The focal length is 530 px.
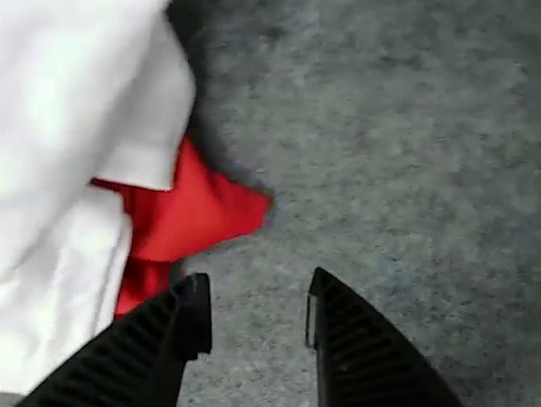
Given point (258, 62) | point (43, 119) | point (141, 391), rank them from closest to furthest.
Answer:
point (141, 391), point (43, 119), point (258, 62)

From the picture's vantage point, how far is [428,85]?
0.745ft

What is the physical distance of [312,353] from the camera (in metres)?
0.267

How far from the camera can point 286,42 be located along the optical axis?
0.220 meters

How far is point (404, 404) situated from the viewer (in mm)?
88

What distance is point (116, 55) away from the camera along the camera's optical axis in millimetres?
168

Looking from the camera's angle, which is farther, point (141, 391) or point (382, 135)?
point (382, 135)

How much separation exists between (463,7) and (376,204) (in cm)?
8.7

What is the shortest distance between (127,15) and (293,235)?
0.124 meters

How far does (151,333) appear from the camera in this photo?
107 millimetres

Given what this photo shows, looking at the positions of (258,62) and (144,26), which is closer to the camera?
(144,26)

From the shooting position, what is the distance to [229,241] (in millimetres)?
248

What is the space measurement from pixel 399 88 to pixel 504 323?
0.125 metres

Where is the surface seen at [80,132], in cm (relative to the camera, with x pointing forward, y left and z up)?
(17.2, 6.3, 2.3)

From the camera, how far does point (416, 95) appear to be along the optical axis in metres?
0.228

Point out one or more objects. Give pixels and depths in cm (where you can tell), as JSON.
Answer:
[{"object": "red shirt", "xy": [192, 215], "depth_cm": 21.8}, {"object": "white shirt", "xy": [9, 128]}]

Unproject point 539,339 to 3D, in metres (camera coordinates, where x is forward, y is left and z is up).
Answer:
(0.266, -0.128, -0.065)
